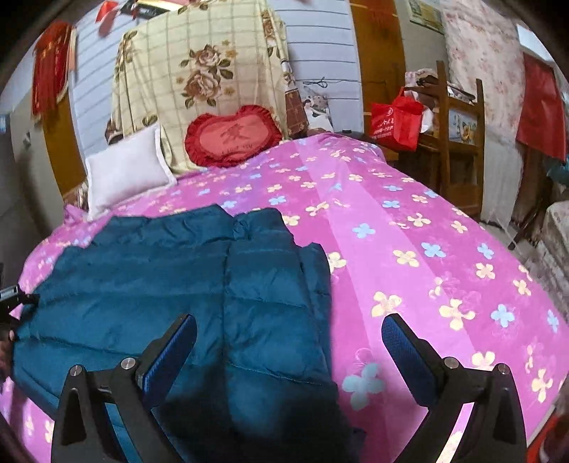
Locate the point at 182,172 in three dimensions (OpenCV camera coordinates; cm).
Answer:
(-48.3, -37.2, 89.3)

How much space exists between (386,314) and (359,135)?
3.966 ft

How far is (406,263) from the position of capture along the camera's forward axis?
262 mm

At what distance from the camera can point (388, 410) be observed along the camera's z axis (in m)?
0.13

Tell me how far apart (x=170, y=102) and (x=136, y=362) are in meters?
1.16

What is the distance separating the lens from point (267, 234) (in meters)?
0.24

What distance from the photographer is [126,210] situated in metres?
0.60

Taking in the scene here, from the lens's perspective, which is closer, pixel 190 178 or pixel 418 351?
pixel 418 351

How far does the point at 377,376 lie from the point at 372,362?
0.051 feet

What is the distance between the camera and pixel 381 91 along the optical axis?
3.122ft

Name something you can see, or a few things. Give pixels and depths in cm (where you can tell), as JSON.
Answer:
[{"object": "red bag", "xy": [395, 121], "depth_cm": 83.5}, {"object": "red heart cushion", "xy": [231, 137], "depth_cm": 88.8}, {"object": "large teal quilted jacket", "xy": [178, 285]}, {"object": "white pillow", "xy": [125, 175], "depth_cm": 67.5}, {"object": "pink flowered bed", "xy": [409, 221], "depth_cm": 34.0}]

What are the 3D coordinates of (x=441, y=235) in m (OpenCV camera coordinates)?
(0.257, -0.028, 0.298)

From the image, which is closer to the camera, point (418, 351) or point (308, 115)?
point (418, 351)

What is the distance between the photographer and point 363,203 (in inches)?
15.93

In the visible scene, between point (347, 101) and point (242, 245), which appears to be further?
point (347, 101)

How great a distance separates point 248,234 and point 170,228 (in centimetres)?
10.7

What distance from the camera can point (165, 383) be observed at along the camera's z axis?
66 millimetres

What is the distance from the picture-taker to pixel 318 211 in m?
0.40
